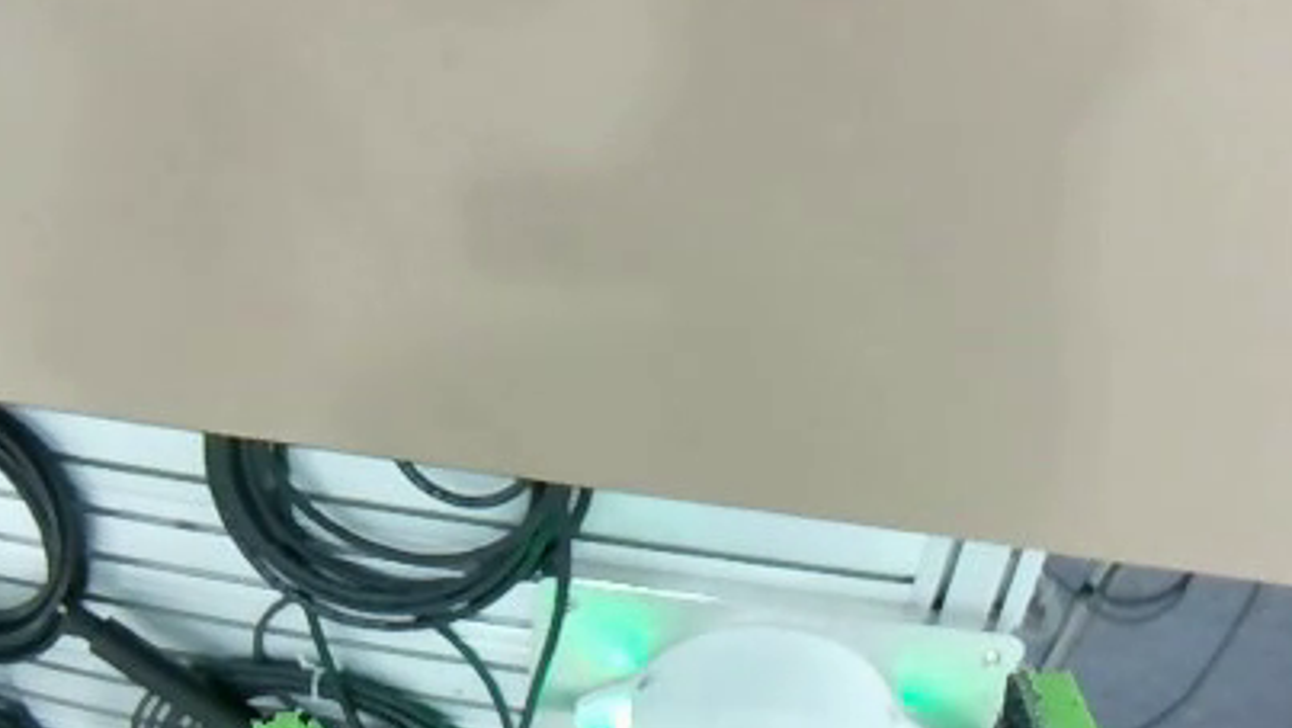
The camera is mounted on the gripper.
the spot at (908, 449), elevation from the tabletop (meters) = 0.000
